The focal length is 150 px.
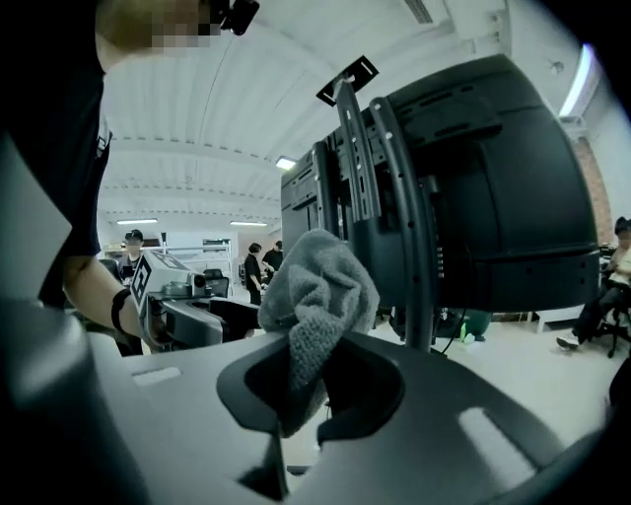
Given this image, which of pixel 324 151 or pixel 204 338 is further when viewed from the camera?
pixel 324 151

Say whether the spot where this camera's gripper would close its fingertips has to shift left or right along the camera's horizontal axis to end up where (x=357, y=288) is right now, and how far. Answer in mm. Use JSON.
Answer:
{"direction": "right", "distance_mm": 36}

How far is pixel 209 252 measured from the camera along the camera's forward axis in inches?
162.37

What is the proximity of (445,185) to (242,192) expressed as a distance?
3.883 m

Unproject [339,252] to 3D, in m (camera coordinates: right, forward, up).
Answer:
(0.017, 0.107, -0.001)

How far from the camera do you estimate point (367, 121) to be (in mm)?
317

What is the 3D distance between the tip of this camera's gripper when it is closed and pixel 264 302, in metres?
0.036

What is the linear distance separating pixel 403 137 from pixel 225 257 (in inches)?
207.88

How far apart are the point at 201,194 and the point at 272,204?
6.098 ft

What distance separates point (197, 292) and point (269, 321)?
151 millimetres

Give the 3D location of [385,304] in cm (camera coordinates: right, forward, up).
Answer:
(18.3, 35.6, -13.7)

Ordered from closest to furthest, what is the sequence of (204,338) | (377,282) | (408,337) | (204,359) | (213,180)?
(204,359) < (204,338) < (408,337) < (377,282) < (213,180)

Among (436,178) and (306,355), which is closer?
(306,355)

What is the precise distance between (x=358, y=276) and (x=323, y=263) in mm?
27

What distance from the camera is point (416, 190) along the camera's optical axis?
21.9 cm

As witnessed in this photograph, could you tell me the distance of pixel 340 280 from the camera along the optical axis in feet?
0.334

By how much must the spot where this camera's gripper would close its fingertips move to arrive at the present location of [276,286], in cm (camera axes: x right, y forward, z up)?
(-2.3, 0.4, 2.7)

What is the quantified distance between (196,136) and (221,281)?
2210 millimetres

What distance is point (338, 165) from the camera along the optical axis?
1.311 ft

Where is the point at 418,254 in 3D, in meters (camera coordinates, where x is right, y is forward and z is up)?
(0.170, 0.218, -0.005)

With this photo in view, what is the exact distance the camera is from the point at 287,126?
1.620 meters

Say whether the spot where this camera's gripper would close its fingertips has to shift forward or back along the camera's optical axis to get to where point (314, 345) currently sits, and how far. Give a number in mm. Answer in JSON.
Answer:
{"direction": "back", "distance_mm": 28}

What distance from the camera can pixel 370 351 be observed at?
2.52 inches

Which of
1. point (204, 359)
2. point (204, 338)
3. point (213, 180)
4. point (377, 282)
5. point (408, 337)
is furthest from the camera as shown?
point (213, 180)

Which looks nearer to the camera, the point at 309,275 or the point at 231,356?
the point at 231,356

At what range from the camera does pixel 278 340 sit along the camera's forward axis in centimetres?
7.6

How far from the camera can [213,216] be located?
412.3cm
